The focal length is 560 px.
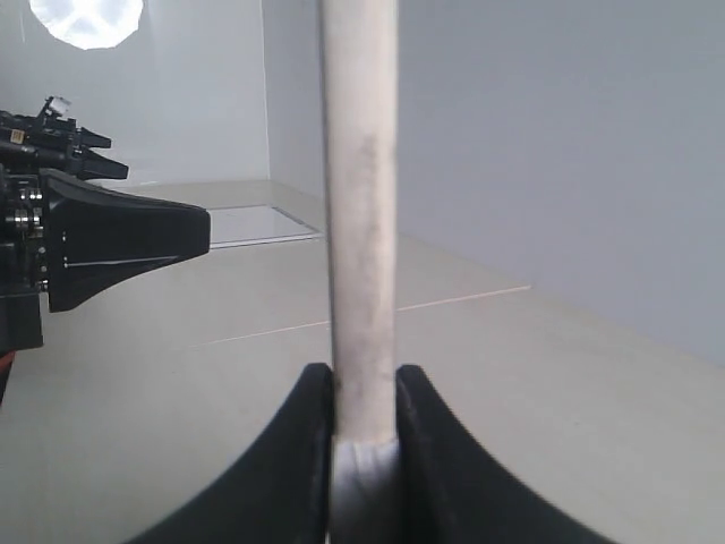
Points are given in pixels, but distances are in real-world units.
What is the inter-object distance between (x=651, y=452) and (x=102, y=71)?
1.74m

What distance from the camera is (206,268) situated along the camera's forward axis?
0.97 meters

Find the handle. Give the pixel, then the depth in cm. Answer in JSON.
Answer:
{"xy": [360, 203], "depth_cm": 8.0}

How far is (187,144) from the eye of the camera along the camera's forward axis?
1.85m

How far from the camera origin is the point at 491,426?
50.2 centimetres

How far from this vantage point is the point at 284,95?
70.19 inches

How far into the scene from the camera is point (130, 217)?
25.6cm

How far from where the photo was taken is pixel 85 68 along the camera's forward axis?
65.68 inches

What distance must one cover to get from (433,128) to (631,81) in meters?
0.43

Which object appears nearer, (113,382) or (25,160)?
(113,382)

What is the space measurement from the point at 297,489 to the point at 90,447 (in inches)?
18.86

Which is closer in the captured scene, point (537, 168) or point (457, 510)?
point (457, 510)

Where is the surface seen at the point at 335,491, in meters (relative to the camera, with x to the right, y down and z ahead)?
(-0.004, 0.040, 0.094)

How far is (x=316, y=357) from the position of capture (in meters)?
0.64

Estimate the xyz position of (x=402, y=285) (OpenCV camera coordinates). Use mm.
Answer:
(66, 55, 881)

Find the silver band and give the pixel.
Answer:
(365,487)

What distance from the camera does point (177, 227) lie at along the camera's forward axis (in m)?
0.27

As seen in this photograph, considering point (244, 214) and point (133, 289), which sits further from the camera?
point (244, 214)

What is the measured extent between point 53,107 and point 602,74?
808mm
